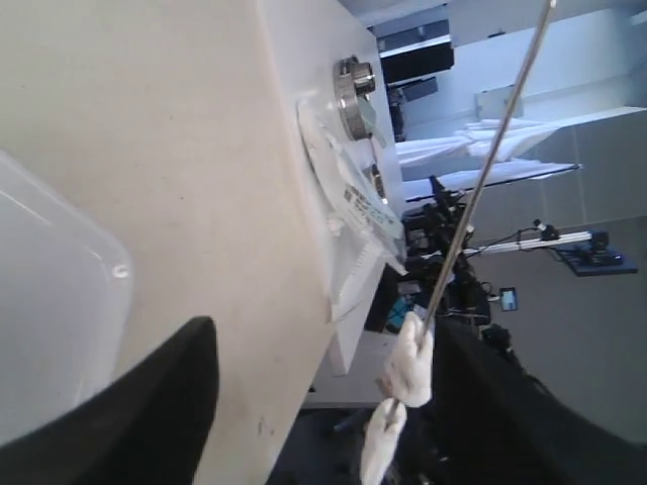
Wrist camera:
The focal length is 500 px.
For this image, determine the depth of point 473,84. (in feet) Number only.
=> 18.6
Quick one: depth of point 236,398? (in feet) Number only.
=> 1.6
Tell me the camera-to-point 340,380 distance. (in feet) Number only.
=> 5.5
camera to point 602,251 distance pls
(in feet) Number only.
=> 5.3
